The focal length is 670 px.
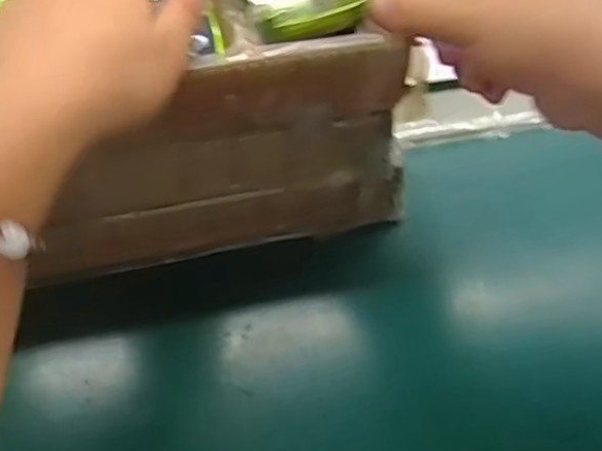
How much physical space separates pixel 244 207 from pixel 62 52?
171mm

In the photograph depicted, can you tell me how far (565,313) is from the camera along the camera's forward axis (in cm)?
46.4

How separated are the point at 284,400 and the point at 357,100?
32.4 centimetres

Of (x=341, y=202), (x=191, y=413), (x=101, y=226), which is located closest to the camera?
(x=101, y=226)

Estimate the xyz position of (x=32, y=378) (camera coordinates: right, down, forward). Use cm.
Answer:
(-22.1, 12.6, 52.7)

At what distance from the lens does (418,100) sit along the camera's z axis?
0.351 meters

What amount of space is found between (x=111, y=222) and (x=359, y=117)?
147 millimetres

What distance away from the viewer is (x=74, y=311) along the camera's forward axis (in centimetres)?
54.7

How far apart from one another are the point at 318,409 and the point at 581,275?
0.240m

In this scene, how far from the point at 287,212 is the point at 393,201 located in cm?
6.8

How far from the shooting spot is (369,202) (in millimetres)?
405

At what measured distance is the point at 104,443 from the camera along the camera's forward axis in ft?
1.801

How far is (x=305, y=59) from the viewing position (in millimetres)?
307

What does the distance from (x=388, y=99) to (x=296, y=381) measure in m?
0.309

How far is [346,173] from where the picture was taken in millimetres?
384

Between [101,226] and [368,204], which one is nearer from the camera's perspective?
[101,226]

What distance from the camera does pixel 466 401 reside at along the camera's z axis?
0.519 metres

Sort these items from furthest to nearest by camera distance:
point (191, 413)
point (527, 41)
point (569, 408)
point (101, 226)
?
point (191, 413), point (569, 408), point (101, 226), point (527, 41)

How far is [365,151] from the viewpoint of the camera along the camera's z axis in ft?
1.207

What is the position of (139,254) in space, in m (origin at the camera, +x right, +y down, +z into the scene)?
(-0.097, 0.018, 0.391)

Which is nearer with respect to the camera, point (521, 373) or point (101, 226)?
point (101, 226)

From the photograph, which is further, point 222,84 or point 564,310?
point 564,310

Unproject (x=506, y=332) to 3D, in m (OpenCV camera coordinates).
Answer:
(0.147, 0.078, 0.498)
